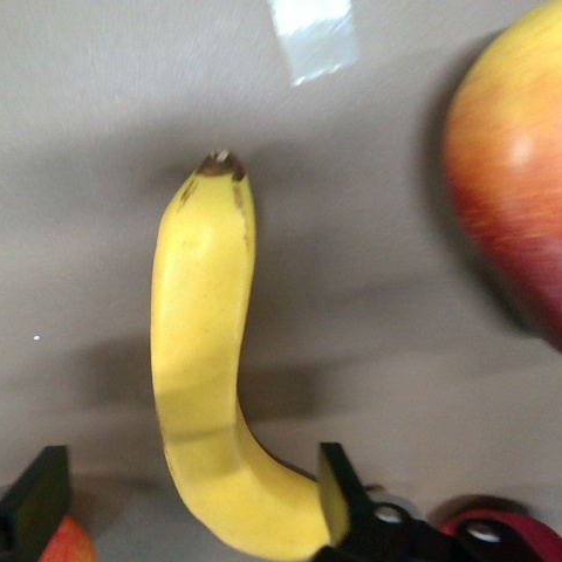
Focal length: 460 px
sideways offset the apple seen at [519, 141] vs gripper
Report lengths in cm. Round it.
Around 9 centimeters to the right.

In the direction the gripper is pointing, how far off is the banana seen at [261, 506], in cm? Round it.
2 centimeters or so.

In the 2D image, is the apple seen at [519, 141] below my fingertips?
No.

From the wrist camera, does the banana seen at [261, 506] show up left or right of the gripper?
My answer: right.

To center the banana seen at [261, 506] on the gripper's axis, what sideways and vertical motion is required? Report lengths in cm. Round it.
It's 3 centimeters to the right and 3 centimeters down in the gripper's frame.

